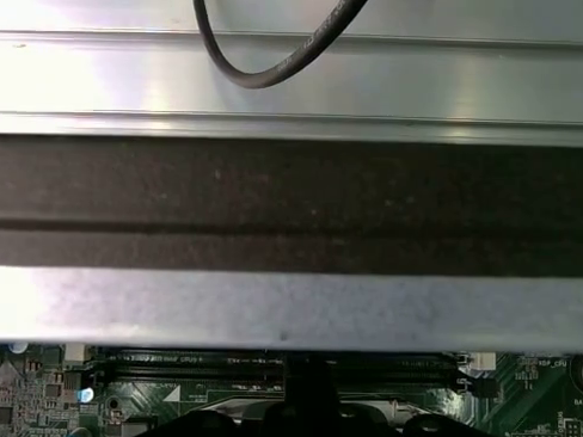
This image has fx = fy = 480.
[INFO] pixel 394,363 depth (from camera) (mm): 189
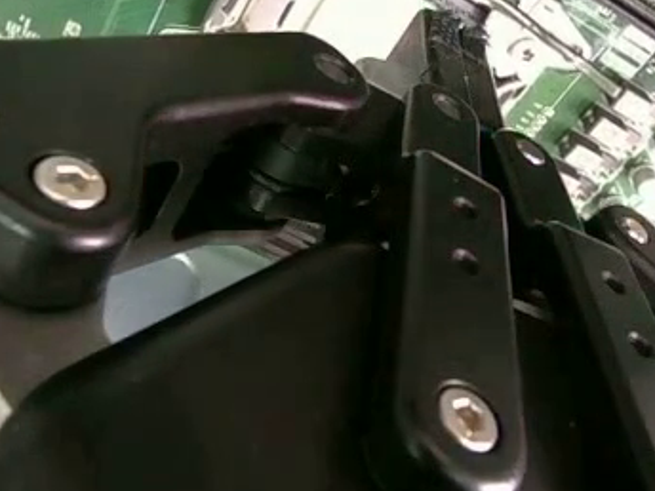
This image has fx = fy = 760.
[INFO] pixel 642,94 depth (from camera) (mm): 205
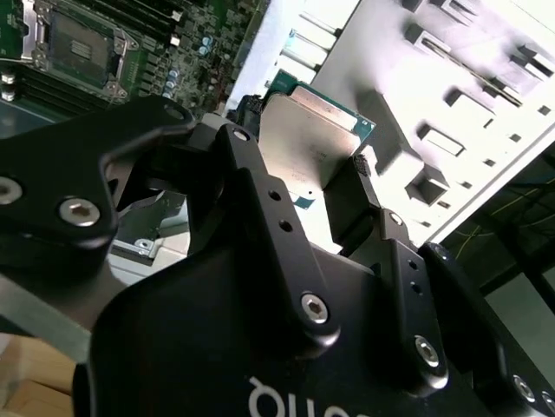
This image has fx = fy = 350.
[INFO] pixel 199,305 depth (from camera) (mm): 65
